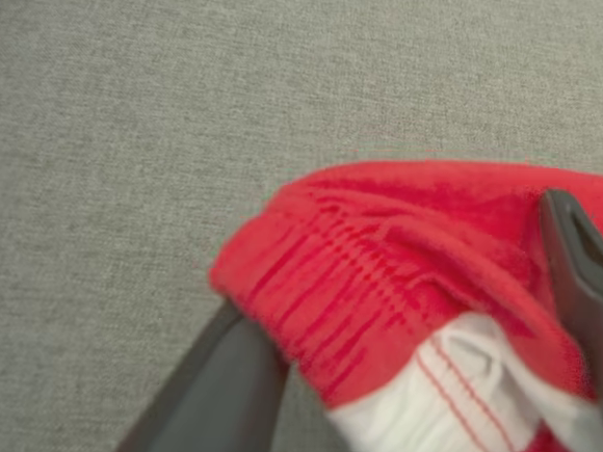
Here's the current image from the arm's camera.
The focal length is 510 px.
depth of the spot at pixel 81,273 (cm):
14
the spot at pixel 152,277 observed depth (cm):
14
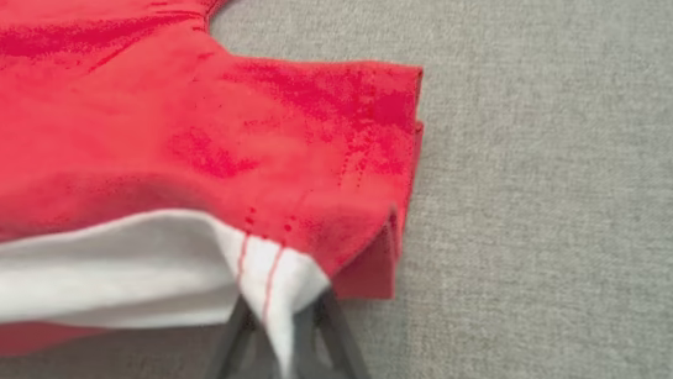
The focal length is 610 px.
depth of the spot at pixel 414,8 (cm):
22
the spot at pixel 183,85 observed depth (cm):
18
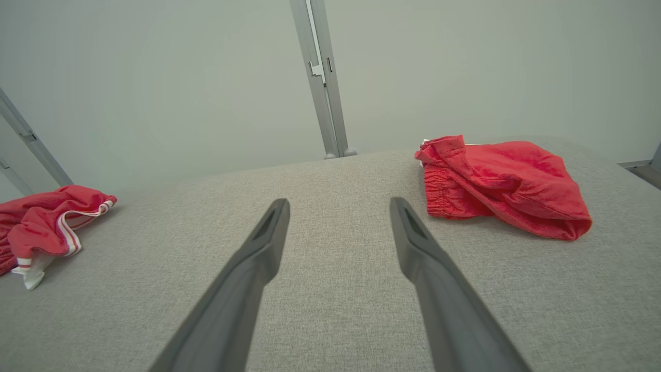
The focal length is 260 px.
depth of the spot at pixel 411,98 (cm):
65
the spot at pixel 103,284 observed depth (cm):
27
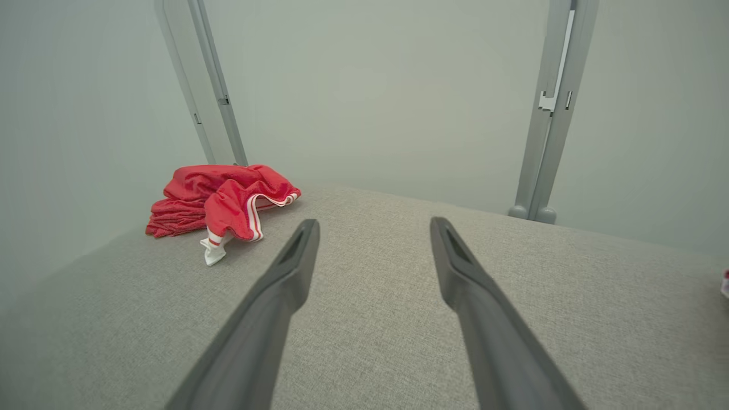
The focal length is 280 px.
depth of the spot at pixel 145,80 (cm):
69
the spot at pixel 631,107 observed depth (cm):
47
